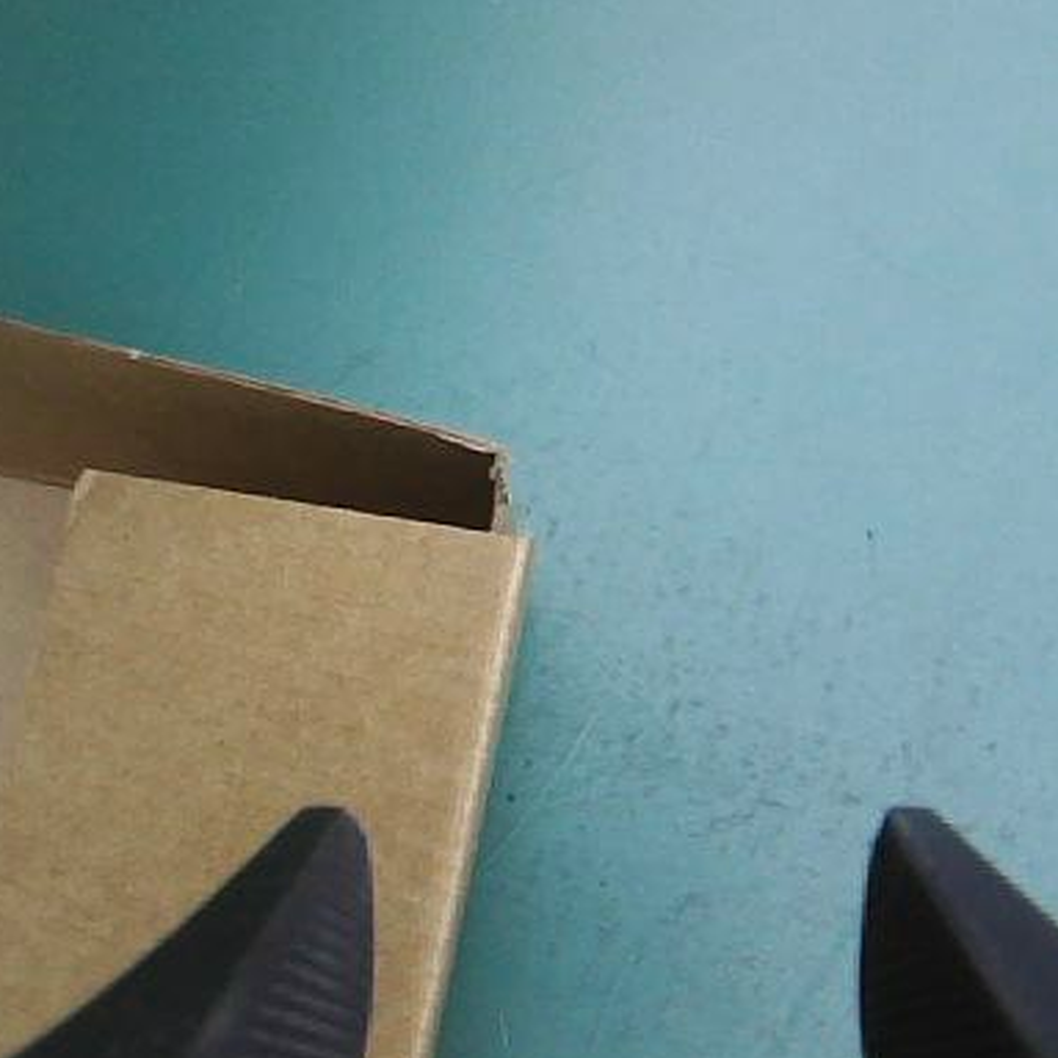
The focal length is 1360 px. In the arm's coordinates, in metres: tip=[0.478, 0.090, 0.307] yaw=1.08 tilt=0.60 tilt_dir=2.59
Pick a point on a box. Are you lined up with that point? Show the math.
Box: at (208, 598)
Where the gripper would land, going straight down: (556, 888)
Gap right in the picture ≈ -0.063 m
Gap up in the picture ≈ 0.047 m
Picture right, in the arm's axes = (cos(yaw), sin(yaw)) = (cos(1.08), sin(1.08)) = (0.471, 0.882)
Picture up, in the arm's axes = (-sin(yaw), cos(yaw)) = (-0.882, 0.471)
Move = gap right × picture right + gap up × picture up = -0.063 × (0.471, 0.882) + 0.047 × (-0.882, 0.471) = (-0.071, -0.033) m
Target = tip + move = (0.478, 0.090) + (-0.071, -0.033) = (0.407, 0.057) m
Distance to move = √((-0.071)² + (-0.033)²) = 0.078 m
Lined up (within 0.02 m)? 0.078 ≥ 0.02, so no
